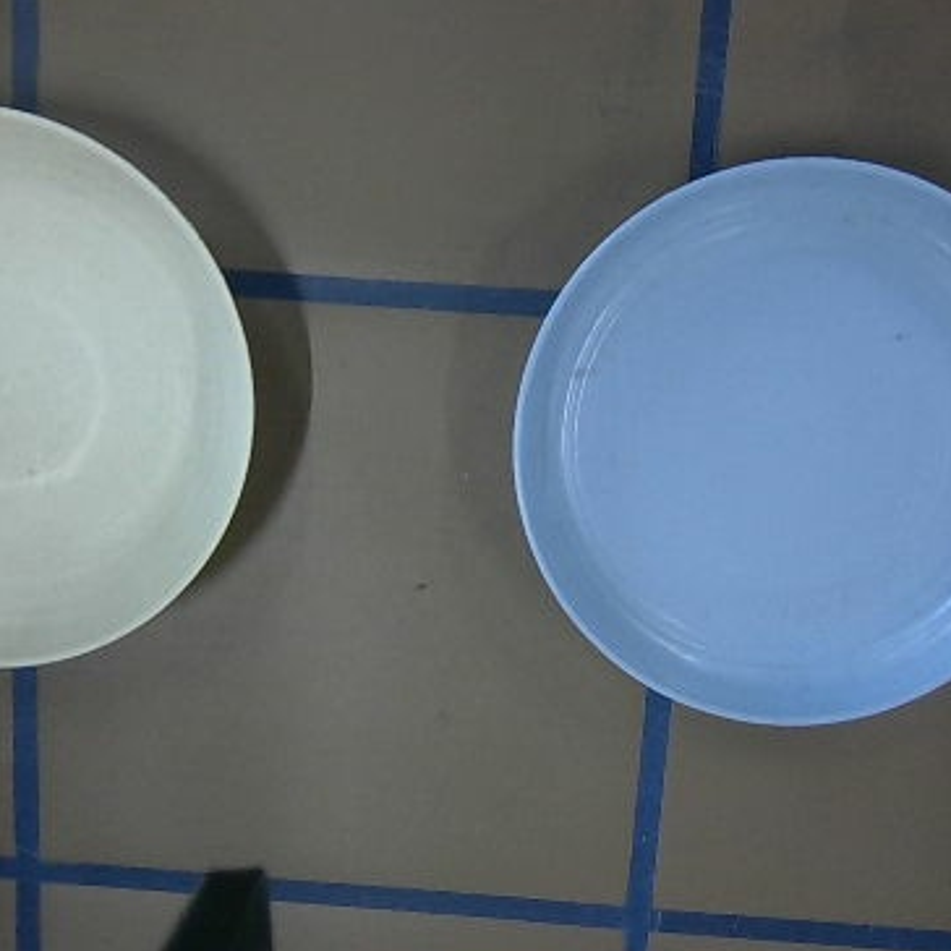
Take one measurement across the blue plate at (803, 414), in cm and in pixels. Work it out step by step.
Real span ~ 20.4 cm
Edge pixels: (802, 160), (802, 722)
Span in the image = 722 - 160 = 562 px
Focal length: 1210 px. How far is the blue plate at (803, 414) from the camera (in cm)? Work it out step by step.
Depth = focal length * real span / span in the image = 1210 * 20.4 / 562 = 43.9 cm
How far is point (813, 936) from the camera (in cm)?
48.2
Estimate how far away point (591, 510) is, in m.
0.451
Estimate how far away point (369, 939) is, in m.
0.489
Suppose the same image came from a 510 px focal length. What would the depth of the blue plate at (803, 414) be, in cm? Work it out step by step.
Depth = focal length * real span / span in the image = 510 * 20.4 / 562 = 18.5 cm
